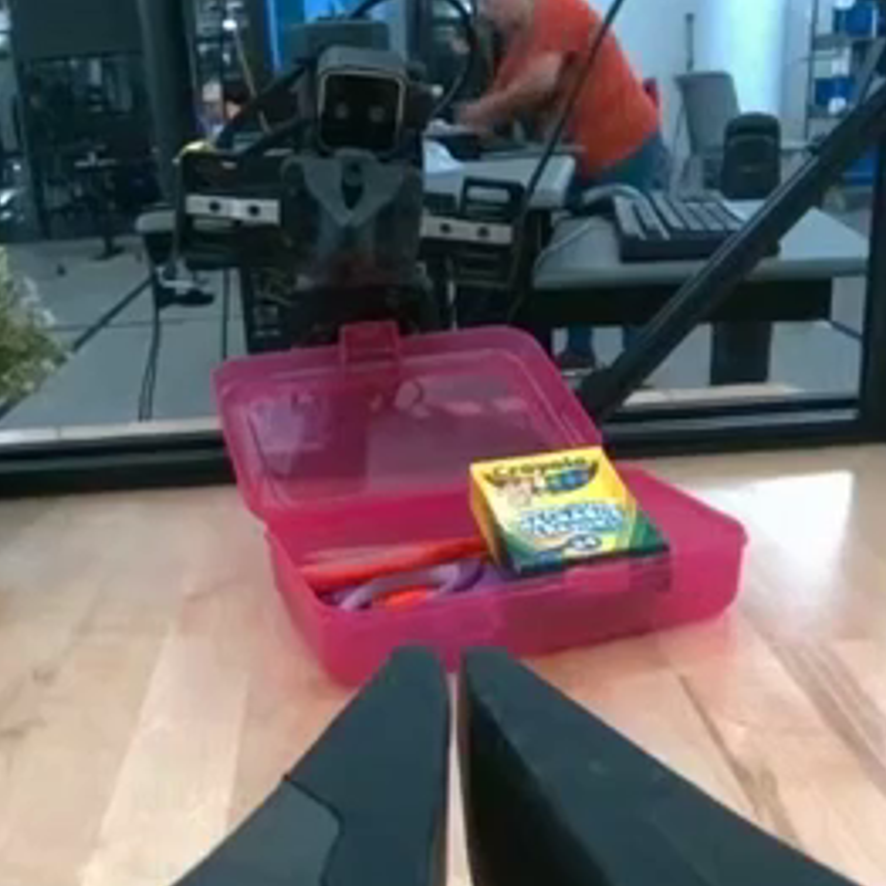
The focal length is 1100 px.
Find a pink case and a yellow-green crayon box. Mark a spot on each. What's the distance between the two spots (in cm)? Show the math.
Pink case: at (363, 417), depth ≈ 66.8 cm
Yellow-green crayon box: at (559, 515), depth ≈ 52.9 cm
Difference in the image plane ≈ 11.0 cm
Depth difference = 66.8 − 52.9 = 13.9 cm
Straight-line distance = √(difference in the image plane² + depth difference²) = √(11.0² + 13.9²) = 17.7 cm
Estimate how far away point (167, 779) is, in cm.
42.5
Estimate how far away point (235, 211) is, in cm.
57.9
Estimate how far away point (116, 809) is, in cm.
40.8
